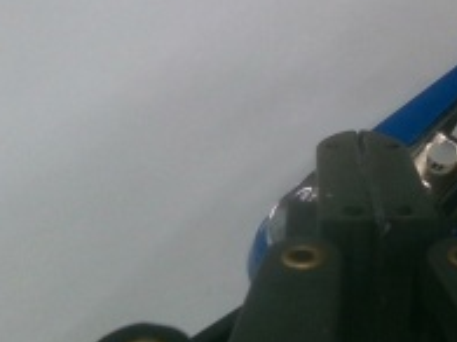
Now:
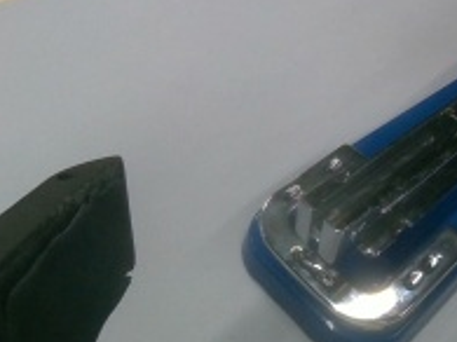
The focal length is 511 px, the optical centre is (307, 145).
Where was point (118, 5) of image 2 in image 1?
out of view
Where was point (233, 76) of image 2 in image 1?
[220, 62]
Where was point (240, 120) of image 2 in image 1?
[232, 113]
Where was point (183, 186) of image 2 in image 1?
[172, 194]
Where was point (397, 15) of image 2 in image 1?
out of view
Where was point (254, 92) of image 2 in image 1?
[246, 80]
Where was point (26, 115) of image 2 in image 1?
out of view
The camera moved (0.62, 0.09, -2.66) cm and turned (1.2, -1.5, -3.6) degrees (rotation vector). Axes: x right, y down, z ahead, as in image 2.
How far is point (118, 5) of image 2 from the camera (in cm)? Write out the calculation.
Match in image 1: out of view, so can't triangulate
Depth by eye ≈ 24.5 cm
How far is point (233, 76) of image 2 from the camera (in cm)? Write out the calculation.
Match in image 1: (220, 62)
Lens distortion: small
Without the rotation = (220, 62) rotated by (-1.2, 1.5, 3.6) degrees = (239, 68)
Shift in y = 68 - 76 = -8 px, too small to triangulate
Depth by eye ≈ 21.6 cm
